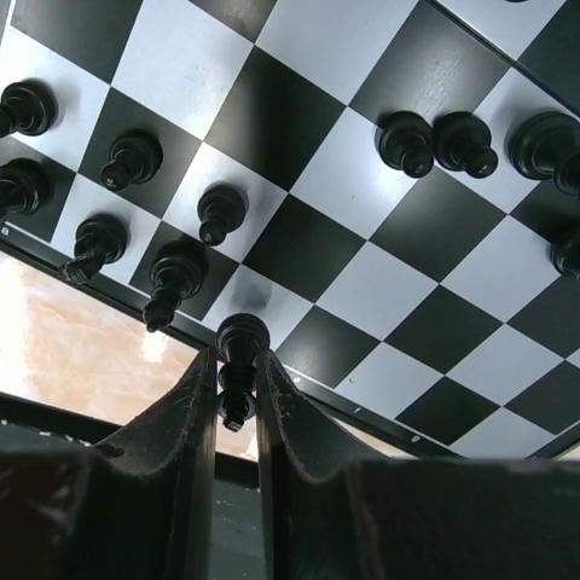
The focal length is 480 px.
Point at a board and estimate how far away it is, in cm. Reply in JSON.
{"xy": [418, 311], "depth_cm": 17.4}
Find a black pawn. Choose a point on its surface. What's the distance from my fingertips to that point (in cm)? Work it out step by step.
Where the fingertips would meet: pixel (239, 358), depth ≈ 14.9 cm
Black pawn: pixel (27, 111), depth ≈ 13.8 cm
Ahead = object depth - fingertip depth = 13.8 - 14.9 = -1.1 cm
Right of the fingertips ≈ -6.2 cm
Down from the fingertips ≈ -7.4 cm
Straight-line distance = sqrt(ahead^2 + right^2 + down^2) = sqrt((-1.1)^2 + (-6.2)^2 + (-7.4)^2) = 9.7 cm
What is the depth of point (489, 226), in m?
0.153
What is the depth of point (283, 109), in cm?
14.0
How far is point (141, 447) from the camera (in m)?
0.074
